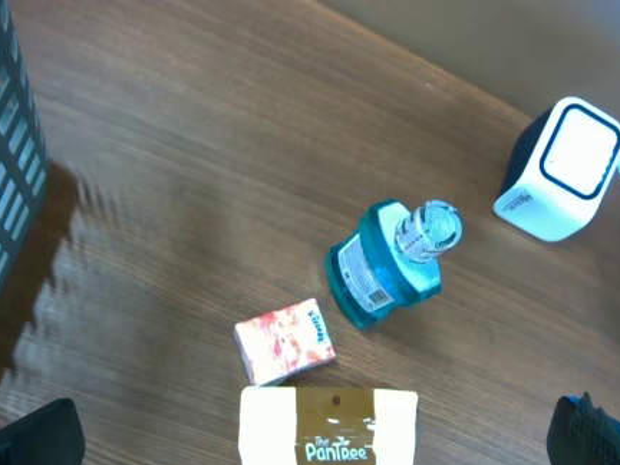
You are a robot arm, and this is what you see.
I need the approach-axis distance from the fingertips to the blue mouthwash bottle at x=382, y=263. I need it in centimetres. Digits only.
Answer:
21.5
Determine the left-right offset of the blue mouthwash bottle at x=382, y=263 from the fingertips. I need it in centimetres. Digits only. Use signs: + is left.
Answer:
-4.4
